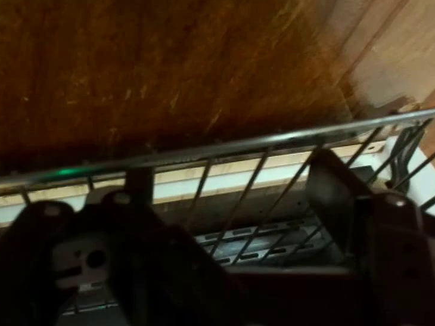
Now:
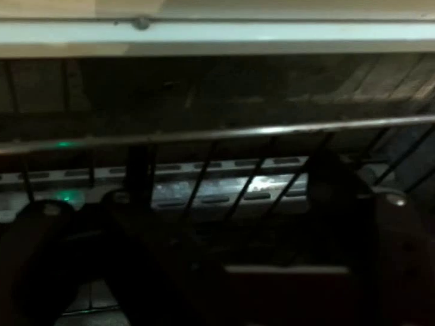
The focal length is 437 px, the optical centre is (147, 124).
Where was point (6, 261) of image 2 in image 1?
on the gripper
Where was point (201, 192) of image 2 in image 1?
hidden
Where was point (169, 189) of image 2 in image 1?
hidden
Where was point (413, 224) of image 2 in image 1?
on the gripper
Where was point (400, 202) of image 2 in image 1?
on the gripper
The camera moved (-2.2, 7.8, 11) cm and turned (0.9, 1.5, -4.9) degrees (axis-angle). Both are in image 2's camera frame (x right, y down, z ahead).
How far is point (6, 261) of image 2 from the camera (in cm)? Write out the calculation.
Match in image 1: it moves with the camera, so can't triangulate
Depth by eye ~ 9.5 cm
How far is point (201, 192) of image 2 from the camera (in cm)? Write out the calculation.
Match in image 1: hidden, so can't triangulate
Depth by eye ~ 23.5 cm
